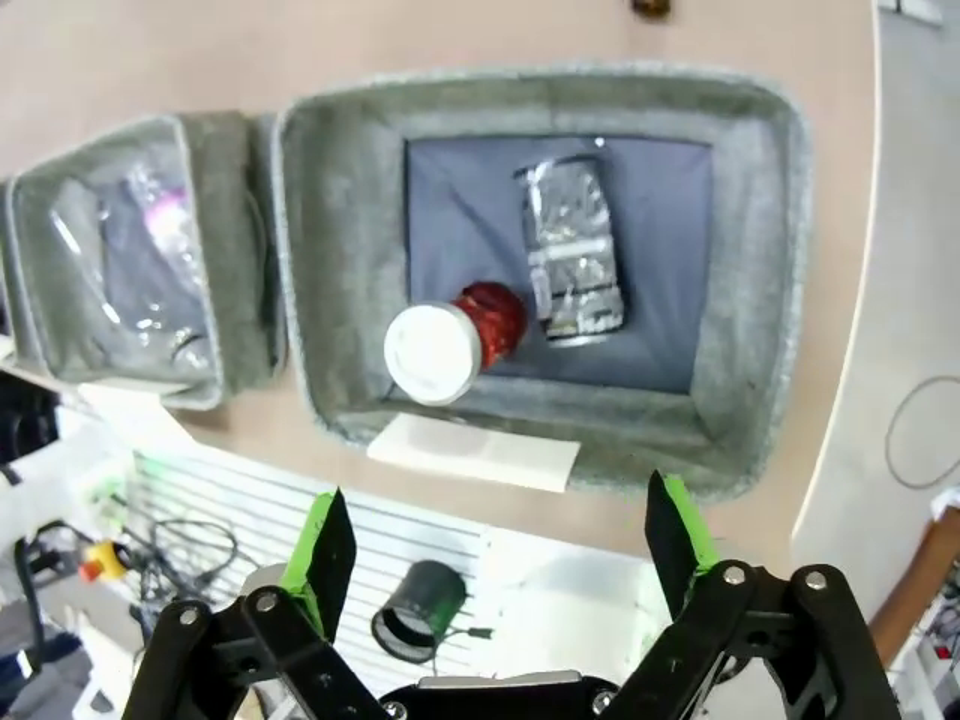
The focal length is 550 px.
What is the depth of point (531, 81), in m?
0.24
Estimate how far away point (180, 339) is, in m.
0.47
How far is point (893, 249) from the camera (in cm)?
94.0
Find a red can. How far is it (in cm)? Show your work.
Location: (438, 345)
Endpoints: (425, 303), (482, 369)
Size in the image = √((482 − 425)² + (369 − 303)²) = 87 px
True size ≈ 4.2 cm
Distance = focal length × true size ÷ size in the image = 550 × 4.2 ÷ 87 = 26.6 cm
